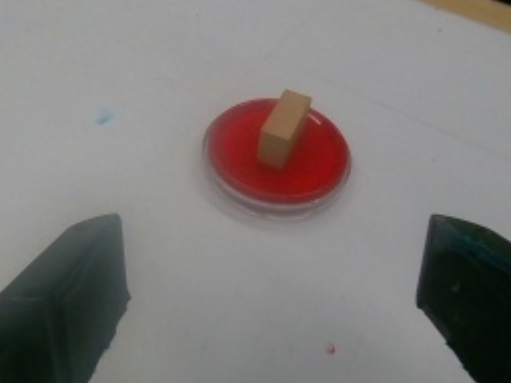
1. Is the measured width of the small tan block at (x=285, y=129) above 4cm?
no
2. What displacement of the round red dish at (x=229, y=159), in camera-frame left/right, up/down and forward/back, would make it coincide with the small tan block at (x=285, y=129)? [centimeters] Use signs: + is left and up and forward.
-2.7, 1.2, -1.8
